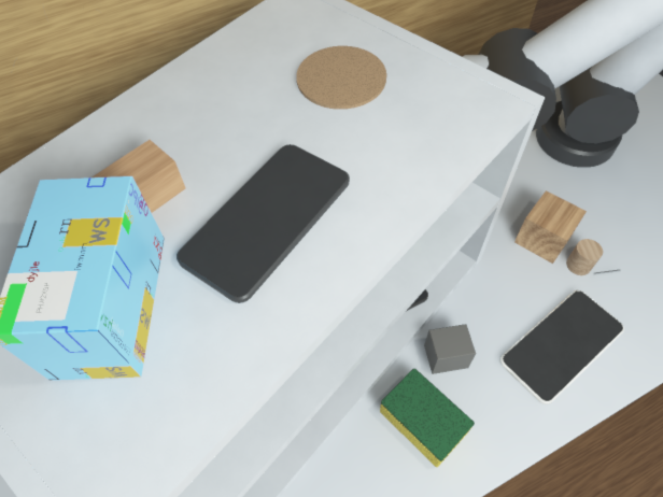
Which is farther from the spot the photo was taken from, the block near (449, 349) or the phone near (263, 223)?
The block
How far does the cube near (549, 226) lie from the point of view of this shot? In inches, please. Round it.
28 in
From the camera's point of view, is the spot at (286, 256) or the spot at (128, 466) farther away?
The spot at (286, 256)
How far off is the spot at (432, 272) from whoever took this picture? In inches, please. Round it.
23 in
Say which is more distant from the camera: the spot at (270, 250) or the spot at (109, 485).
The spot at (270, 250)
